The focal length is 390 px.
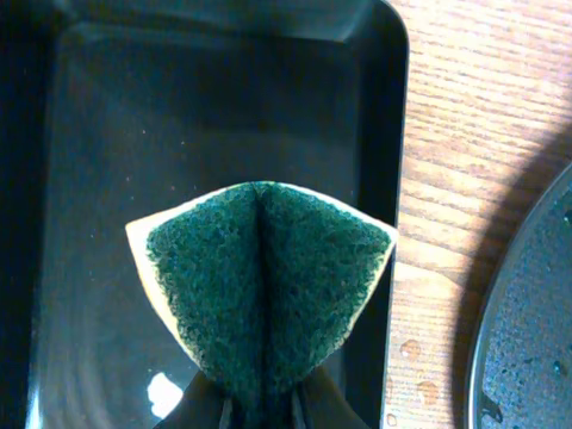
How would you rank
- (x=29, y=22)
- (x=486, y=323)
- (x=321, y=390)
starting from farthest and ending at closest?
(x=486, y=323) > (x=29, y=22) > (x=321, y=390)

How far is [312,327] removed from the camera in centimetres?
7.0

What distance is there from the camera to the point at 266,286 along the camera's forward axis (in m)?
0.077

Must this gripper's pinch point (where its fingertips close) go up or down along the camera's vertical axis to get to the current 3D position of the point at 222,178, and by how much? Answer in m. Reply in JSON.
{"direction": "up", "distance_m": 0.054}

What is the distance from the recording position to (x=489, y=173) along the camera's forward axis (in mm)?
237

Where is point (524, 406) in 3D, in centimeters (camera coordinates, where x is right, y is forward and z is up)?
(14.1, 23.6, -11.4)

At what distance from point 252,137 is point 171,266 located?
15.8 cm

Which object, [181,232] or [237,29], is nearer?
[181,232]

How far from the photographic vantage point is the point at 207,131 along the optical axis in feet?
0.699

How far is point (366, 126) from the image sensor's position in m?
0.220

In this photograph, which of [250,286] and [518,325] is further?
[518,325]

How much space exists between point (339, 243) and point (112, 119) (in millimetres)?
178

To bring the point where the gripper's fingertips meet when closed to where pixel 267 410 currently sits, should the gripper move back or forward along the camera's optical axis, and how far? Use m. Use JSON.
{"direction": "back", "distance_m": 0.031}

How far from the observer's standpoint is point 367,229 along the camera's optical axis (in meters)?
0.074

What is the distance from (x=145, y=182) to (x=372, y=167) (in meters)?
0.124

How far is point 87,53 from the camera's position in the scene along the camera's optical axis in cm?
20.3

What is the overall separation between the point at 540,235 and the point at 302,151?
149mm

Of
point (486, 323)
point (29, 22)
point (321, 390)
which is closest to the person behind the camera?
point (321, 390)

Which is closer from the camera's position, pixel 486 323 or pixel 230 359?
pixel 230 359

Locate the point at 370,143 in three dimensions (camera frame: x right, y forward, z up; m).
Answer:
(0.046, 0.217, 0.039)

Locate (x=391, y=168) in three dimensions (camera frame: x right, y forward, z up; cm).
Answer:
(5.2, 19.5, 2.3)

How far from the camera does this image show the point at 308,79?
0.722ft

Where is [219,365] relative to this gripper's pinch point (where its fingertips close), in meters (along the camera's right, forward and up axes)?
(-0.004, -0.029, 0.008)

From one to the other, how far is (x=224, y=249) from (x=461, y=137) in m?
0.204

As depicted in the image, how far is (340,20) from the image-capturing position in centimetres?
20.2

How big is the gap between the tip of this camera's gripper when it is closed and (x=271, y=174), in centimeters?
13.5

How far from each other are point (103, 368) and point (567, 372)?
271mm
